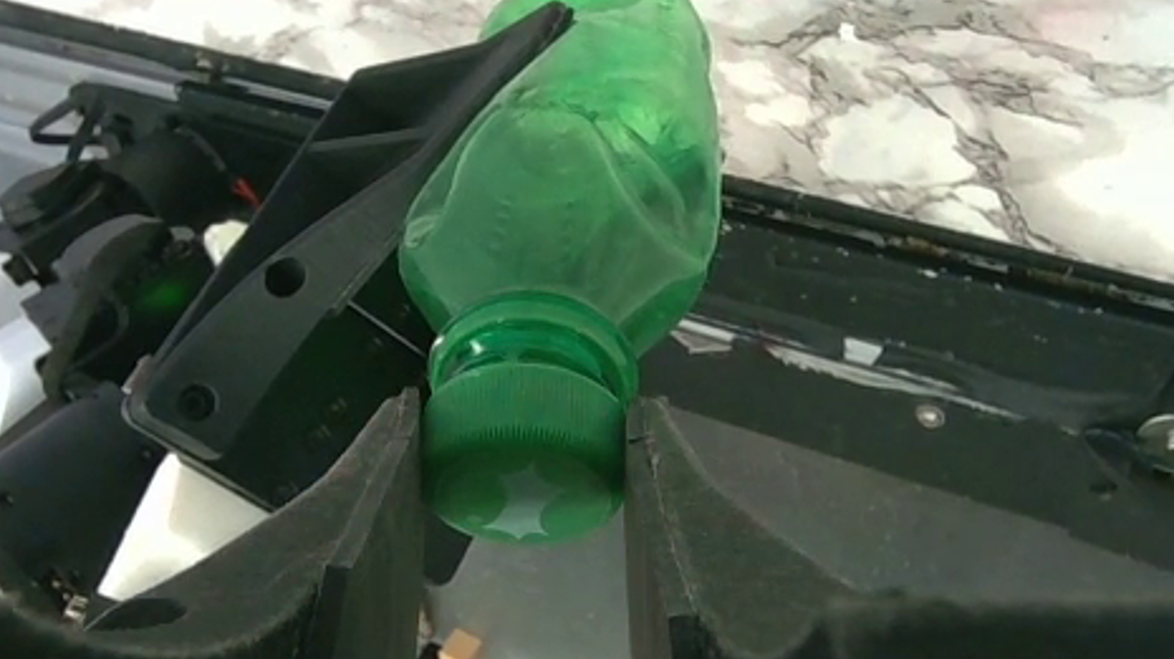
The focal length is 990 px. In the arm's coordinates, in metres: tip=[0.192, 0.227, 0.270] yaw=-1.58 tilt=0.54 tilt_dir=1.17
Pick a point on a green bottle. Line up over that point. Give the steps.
Green bottle: pixel (564, 228)
Spot straight below the gripper: (625, 310)
Error right in the image ≈ -0.012 m
Error up in the image ≈ 0.013 m
Image right, in the arm's axes = (cos(yaw), sin(yaw)) = (cos(-1.58), sin(-1.58)) = (-0.009, -1.000)
Image up, in the arm's axes = (-sin(yaw), cos(yaw)) = (1.000, -0.009)
Move = error right * image right + error up * image up = -0.012 * (-0.009, -1.000) + 0.013 * (1.000, -0.009) = (0.013, 0.012) m
Goal = tip + move = (0.192, 0.227) + (0.013, 0.012) = (0.205, 0.239) m
Length of the move = sqrt(0.013^2 + 0.012^2) = 0.018 m
Lined up before moving (within 0.02 m)? 0.018 < 0.02, so yes
